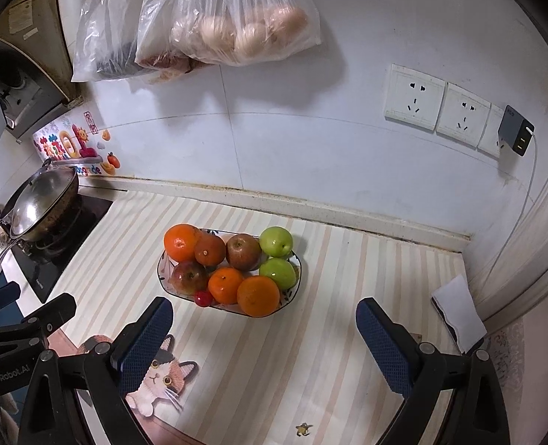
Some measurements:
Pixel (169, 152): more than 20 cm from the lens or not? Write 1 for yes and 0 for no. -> 1
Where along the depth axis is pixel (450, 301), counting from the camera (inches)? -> 12.3 in
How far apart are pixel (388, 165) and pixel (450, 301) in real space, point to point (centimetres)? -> 27.6 cm
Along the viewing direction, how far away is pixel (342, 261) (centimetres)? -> 41.3 cm
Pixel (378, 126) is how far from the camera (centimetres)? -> 30.5 cm
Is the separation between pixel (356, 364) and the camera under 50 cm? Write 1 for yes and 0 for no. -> 1
